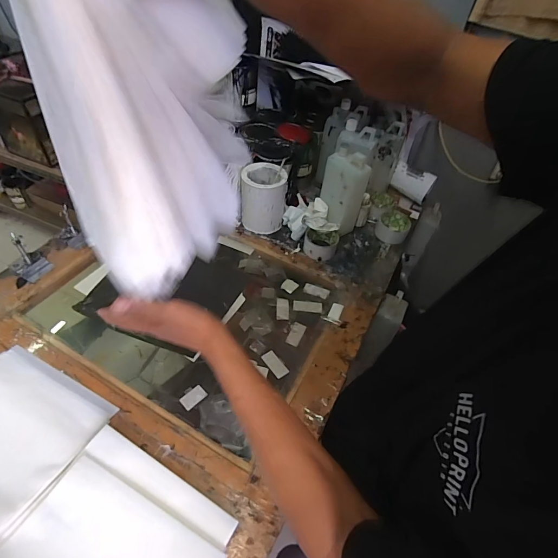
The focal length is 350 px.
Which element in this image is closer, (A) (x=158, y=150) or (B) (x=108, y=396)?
(A) (x=158, y=150)

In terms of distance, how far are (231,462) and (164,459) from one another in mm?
102

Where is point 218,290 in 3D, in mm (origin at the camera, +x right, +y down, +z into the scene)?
(-135, 26, 768)

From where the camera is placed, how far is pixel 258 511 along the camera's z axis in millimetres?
503

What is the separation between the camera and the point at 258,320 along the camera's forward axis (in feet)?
2.39

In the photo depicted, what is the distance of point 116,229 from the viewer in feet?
1.10

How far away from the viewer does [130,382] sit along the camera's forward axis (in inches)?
29.11

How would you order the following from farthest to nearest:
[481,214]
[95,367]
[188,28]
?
1. [481,214]
2. [95,367]
3. [188,28]

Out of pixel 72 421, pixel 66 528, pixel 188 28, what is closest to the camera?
pixel 188 28

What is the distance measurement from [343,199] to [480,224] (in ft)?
2.20

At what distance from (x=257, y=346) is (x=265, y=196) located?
344 millimetres

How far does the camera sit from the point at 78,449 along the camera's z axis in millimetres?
522

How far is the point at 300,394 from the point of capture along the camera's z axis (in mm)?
622

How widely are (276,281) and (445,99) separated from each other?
529 millimetres

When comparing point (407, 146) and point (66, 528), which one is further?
point (407, 146)

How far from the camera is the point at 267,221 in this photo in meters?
0.87

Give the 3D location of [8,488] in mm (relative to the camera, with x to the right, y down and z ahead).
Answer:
(-368, 286, 474)

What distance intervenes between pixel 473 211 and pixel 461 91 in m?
1.00

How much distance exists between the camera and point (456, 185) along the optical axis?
113.9 cm

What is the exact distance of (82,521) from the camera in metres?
0.46

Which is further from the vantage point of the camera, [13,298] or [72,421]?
[13,298]

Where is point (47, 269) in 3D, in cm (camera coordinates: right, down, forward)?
(-51.2, -2.1, 76.8)

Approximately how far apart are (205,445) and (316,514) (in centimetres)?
29.3
